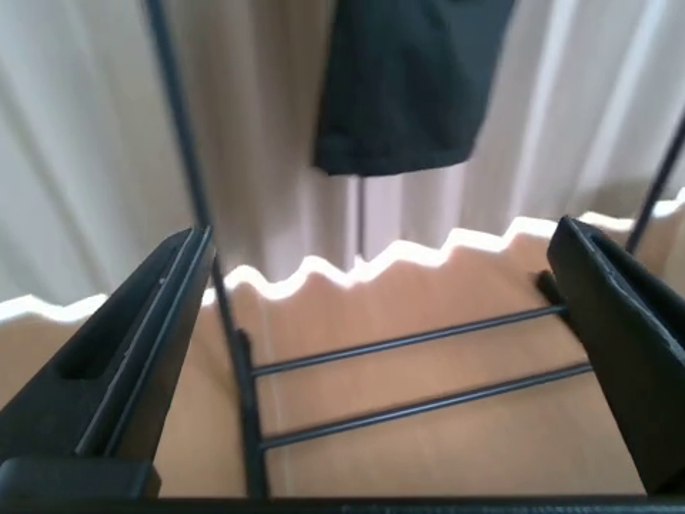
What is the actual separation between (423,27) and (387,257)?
89.7 cm

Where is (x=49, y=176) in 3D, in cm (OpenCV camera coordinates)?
(-58.9, -16.2, 93.9)

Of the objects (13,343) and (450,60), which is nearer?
(450,60)

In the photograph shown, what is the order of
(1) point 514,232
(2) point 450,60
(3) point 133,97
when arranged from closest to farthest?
(2) point 450,60, (3) point 133,97, (1) point 514,232

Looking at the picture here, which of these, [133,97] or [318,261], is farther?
[318,261]

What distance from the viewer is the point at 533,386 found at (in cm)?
95.6

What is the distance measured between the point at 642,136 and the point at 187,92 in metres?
1.132

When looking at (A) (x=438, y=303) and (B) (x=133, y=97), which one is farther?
(A) (x=438, y=303)

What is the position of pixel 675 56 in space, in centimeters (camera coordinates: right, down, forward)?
(78.4, -47.2, 108.4)

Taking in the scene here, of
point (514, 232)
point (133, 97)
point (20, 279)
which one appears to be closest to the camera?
point (133, 97)

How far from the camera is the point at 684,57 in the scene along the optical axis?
1083 mm

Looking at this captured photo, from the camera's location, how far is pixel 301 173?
3.475ft

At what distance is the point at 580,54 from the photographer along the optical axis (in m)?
1.070

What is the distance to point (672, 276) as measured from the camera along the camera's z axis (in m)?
1.044

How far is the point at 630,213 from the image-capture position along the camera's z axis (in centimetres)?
135.7

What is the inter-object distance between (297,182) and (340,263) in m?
0.246

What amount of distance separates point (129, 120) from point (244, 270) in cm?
45.0

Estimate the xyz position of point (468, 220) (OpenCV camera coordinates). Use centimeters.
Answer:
(35.2, -10.3, 130.7)

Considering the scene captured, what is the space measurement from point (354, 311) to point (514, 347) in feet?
1.229

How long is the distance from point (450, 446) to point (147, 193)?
31.32 inches

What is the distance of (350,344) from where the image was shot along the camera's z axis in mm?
1061

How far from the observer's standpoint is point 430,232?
1.236 meters

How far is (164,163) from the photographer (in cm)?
96.5
